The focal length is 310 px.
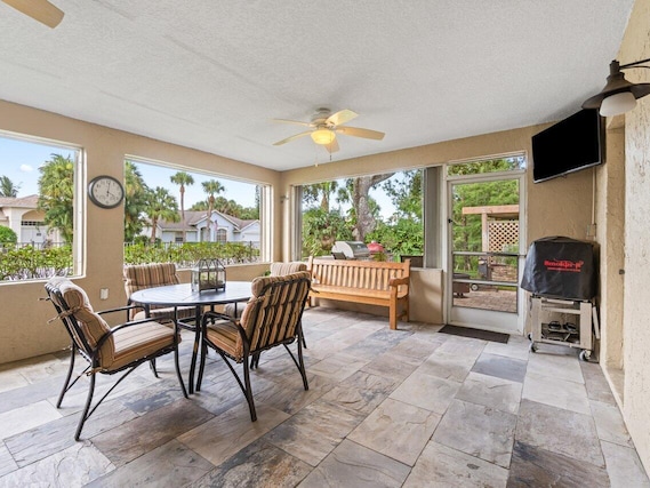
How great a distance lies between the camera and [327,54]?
2.29 m

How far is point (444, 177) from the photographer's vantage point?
4475mm

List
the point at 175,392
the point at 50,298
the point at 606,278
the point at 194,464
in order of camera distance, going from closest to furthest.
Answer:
the point at 194,464 < the point at 50,298 < the point at 175,392 < the point at 606,278

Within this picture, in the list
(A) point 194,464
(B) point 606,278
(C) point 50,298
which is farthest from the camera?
(B) point 606,278

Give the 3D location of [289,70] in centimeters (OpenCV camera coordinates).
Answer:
(-28, -138, 250)

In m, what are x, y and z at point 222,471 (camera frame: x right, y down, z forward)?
(-0.53, 1.17, 1.62)

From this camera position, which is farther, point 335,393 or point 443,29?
point 335,393

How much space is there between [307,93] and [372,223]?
2868 mm

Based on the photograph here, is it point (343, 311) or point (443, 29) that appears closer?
point (443, 29)

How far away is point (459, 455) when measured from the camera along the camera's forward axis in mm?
1767

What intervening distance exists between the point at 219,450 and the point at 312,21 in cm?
261

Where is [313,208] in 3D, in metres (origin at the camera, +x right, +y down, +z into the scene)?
(-0.23, -0.68, 6.04)

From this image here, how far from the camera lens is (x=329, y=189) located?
5.83 meters

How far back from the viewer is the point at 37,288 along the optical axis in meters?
3.25

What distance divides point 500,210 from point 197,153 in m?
4.40

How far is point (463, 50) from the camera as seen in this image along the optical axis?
7.45ft

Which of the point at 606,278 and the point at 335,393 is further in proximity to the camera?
the point at 606,278

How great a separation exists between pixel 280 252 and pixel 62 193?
11.5 ft

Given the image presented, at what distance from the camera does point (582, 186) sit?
3546 millimetres

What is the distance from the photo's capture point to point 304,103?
3100 millimetres

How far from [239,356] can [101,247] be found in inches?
106

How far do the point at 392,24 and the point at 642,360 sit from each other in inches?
96.0

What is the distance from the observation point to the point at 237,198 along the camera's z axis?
18.8ft
